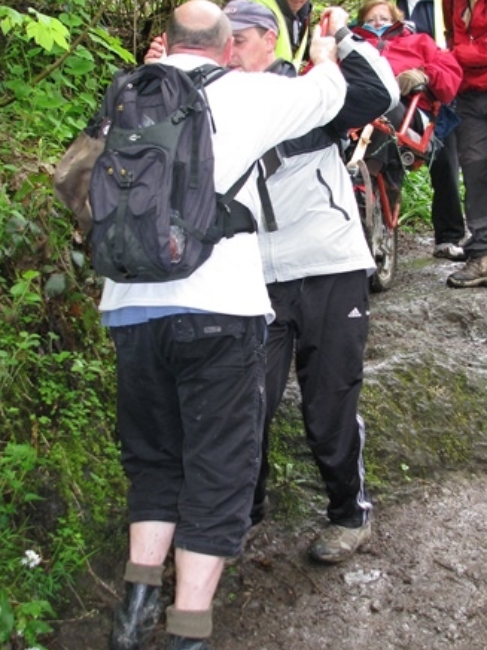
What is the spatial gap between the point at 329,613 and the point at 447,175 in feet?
12.5

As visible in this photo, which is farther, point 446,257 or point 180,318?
point 446,257

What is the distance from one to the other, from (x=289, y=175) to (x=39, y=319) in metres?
1.37

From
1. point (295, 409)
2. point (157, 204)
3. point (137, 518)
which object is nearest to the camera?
point (157, 204)

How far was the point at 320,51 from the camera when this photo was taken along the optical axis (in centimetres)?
322

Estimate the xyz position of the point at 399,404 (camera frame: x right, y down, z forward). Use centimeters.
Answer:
(83, 42, 456)

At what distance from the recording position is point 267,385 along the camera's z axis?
3.62 metres

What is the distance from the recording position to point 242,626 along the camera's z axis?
3447 mm

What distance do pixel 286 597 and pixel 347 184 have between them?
1736 millimetres

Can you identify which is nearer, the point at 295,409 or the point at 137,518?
the point at 137,518

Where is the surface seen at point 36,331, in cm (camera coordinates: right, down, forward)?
(-95, 3, 403)

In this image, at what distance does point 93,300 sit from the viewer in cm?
423

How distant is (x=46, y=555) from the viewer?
11.3 ft

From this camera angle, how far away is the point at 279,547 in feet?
12.8

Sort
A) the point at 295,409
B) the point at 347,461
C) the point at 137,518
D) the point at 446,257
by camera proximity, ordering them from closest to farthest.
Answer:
the point at 137,518 < the point at 347,461 < the point at 295,409 < the point at 446,257

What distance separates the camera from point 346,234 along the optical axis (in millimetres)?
3507

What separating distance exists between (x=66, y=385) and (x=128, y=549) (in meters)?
0.79

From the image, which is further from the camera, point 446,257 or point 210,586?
point 446,257

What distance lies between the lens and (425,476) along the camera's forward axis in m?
4.35

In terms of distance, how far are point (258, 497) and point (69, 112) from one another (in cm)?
268

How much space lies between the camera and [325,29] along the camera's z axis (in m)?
3.38

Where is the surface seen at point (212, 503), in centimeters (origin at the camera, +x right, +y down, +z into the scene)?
(-10, 59, 289)

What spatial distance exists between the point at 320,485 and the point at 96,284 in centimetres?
148
